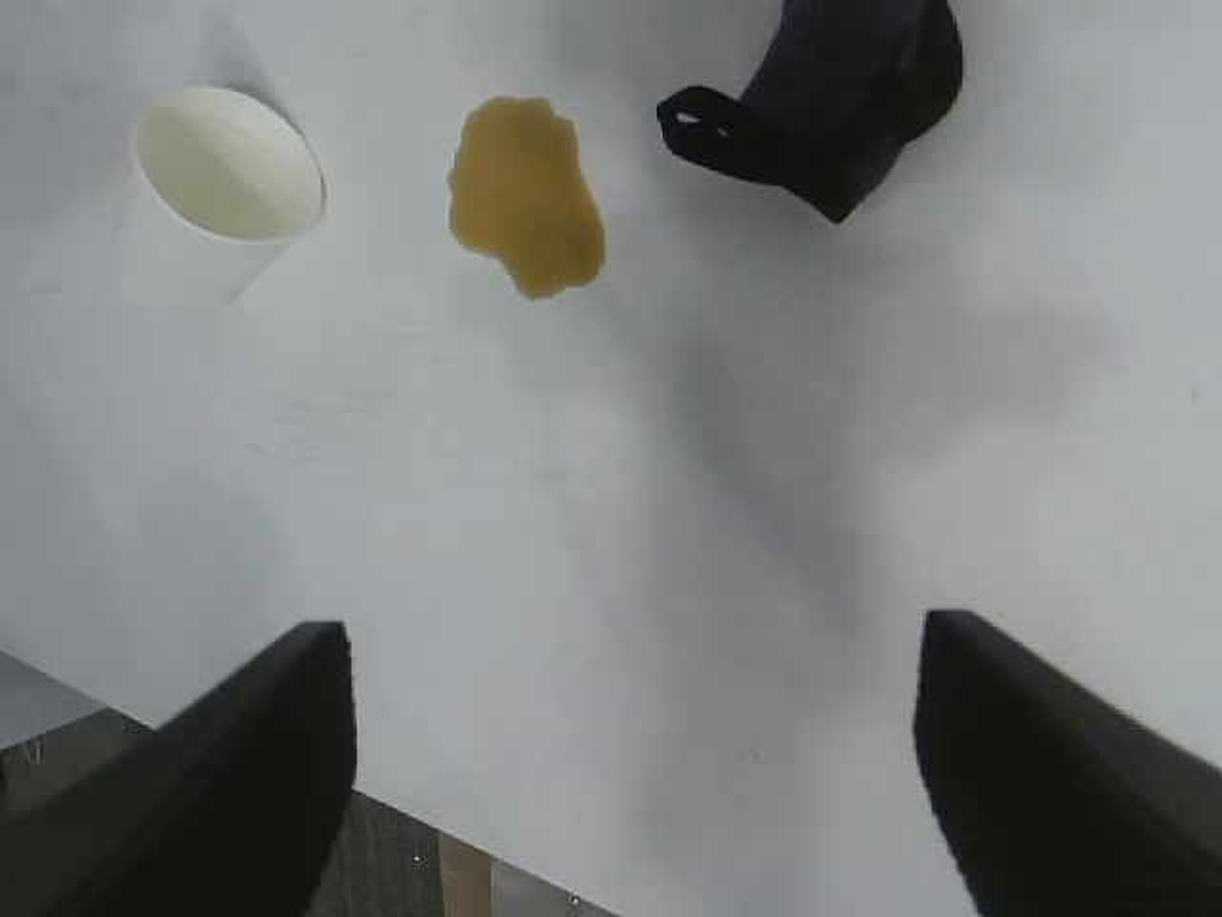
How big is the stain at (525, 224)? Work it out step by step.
Actual size ≈ 6.9 cm
Opposite edges: (490, 102), (547, 296)
Size in pixels = √((547 − 490)² + (296 − 102)²) = 202 px
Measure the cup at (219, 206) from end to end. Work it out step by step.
Actual size ≈ 9.1 cm
Opposite edges: (219, 88), (219, 304)
Size in pixels = 304 − 88 = 216 px
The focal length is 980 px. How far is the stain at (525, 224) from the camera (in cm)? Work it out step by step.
Depth = focal length × actual size ÷ size in pixels = 980 × 6.9 ÷ 202 = 33.5 cm
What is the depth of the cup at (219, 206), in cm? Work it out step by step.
Depth = focal length × actual size ÷ size in pixels = 980 × 9.1 ÷ 216 = 41.3 cm
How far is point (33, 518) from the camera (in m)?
0.553
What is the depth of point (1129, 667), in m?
0.260
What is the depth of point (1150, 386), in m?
0.250
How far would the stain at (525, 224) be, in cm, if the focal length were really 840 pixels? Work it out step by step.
Depth = focal length × actual size ÷ size in pixels = 840 × 6.9 ÷ 202 = 28.7 cm
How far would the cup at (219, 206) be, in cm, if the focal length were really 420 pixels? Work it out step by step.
Depth = focal length × actual size ÷ size in pixels = 420 × 9.1 ÷ 216 = 17.7 cm
